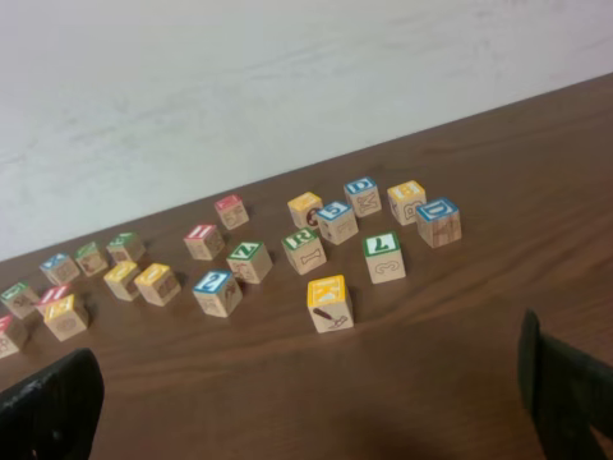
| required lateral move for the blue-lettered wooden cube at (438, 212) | right |
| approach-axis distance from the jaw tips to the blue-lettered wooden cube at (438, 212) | 27.3 cm |
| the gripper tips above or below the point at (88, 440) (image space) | above |
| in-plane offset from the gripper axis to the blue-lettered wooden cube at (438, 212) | 12.2 cm right, then 7.0 cm down |
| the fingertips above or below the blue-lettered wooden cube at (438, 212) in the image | below |
